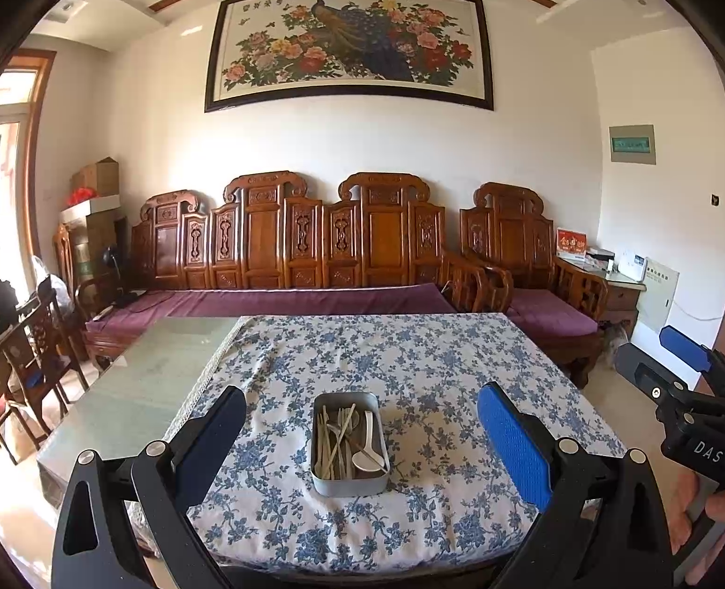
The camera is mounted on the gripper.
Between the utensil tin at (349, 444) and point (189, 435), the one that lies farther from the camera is the utensil tin at (349, 444).
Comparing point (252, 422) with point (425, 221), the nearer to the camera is point (252, 422).
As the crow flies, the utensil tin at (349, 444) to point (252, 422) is 8.2 inches.
